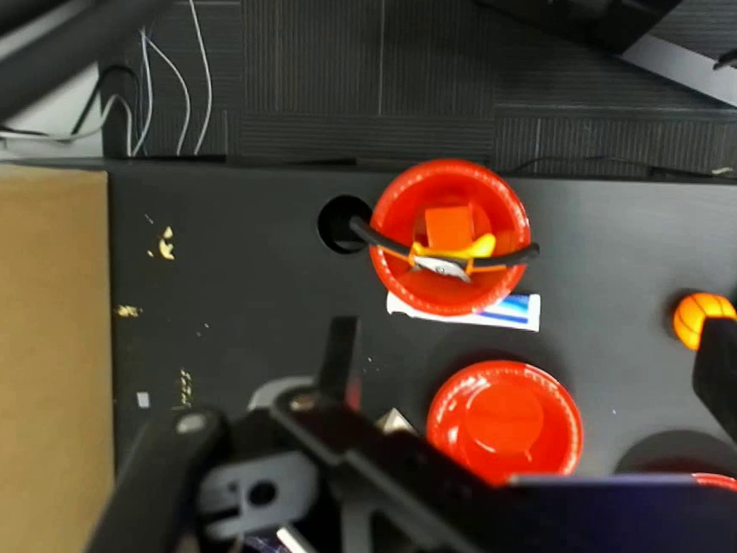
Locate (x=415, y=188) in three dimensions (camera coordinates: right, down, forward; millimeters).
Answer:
(51, -96, 677)

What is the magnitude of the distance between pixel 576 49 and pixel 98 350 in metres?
1.14

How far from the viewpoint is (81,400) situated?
0.80 m

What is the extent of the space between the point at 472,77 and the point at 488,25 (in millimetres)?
119

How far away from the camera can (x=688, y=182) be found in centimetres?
66.1

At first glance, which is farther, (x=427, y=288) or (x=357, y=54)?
(x=357, y=54)

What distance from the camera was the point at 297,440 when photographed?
109mm

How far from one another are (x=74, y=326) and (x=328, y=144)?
88.1 cm

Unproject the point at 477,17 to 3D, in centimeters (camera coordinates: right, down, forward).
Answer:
(24.7, -58.6, 139.2)

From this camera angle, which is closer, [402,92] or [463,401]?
[463,401]

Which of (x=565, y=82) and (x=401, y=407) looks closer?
(x=401, y=407)

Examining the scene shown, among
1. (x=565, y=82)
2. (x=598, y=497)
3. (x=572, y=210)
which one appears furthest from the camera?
(x=565, y=82)

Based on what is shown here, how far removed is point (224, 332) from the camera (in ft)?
2.69

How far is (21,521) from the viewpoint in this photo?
716 mm

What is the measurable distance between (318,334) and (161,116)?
3.368 feet

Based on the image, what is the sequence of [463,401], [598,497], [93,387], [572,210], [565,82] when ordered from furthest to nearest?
[565,82]
[93,387]
[463,401]
[572,210]
[598,497]

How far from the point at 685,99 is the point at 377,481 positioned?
148.4 centimetres

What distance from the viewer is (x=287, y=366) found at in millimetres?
810

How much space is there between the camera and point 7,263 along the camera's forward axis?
65.2 cm

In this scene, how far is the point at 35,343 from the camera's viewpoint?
0.70m

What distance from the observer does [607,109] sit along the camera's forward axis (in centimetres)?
136.9

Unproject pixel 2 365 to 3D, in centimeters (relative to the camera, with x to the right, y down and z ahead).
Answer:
(-36.9, 9.0, 65.7)

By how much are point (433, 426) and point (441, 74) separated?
96.1 cm
